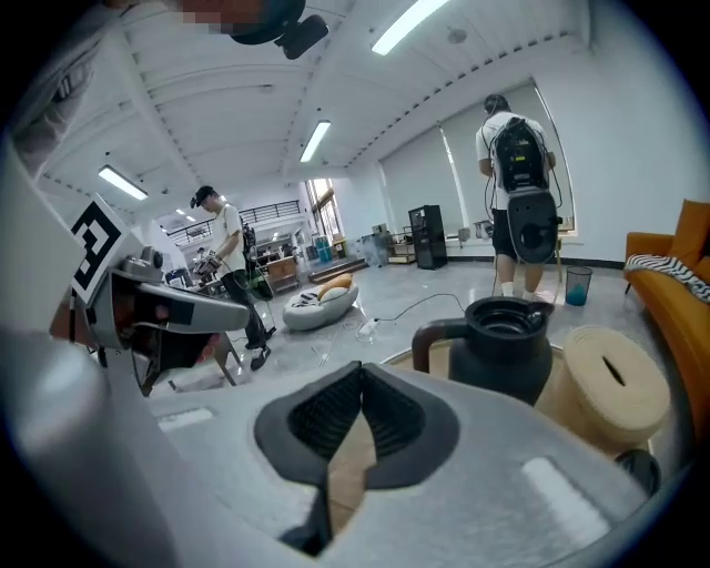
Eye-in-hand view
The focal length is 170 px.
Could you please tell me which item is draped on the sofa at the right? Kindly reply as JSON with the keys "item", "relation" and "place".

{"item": "black-and-white striped cloth", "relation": "on", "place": "sofa"}

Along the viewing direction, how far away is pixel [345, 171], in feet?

~14.4 feet

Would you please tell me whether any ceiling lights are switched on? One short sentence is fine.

Yes, some ceiling lights are switched on.

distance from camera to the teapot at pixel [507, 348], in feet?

~0.4 feet

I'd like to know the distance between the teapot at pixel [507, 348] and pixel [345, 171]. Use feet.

~17.6 feet

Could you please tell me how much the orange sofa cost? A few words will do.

Sorry, the photo can't show that.

